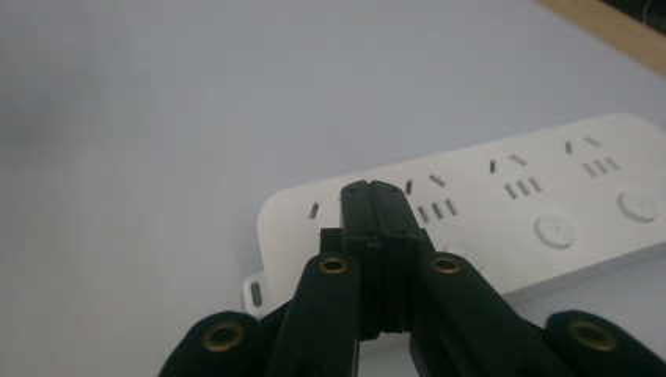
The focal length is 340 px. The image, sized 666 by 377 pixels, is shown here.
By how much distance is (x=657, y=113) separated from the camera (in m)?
0.226

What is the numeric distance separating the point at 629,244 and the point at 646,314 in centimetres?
4.4

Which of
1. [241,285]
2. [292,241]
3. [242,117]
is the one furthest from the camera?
[242,117]

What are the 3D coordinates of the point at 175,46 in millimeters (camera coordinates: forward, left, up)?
(253, 117, 106)

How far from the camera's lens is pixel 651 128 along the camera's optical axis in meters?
0.172

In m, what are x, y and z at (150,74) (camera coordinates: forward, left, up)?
(0.234, 0.126, 0.078)

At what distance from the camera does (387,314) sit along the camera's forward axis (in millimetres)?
75

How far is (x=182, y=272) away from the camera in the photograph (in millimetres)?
157

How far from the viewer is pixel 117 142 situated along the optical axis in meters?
0.199

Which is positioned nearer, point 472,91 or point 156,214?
point 156,214

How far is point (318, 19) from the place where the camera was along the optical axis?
27.8 centimetres

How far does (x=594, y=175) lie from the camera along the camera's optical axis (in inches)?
6.08

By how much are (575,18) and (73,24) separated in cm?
43.4

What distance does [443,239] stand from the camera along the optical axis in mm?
134

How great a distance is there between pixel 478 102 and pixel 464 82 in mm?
21

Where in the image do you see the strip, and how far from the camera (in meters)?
[503,212], 0.142 meters

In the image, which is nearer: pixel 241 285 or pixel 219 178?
pixel 241 285

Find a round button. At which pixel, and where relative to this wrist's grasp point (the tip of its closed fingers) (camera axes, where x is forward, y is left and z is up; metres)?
[553,230], offset (0.024, -0.080, -0.010)

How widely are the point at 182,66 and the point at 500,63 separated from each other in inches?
9.07
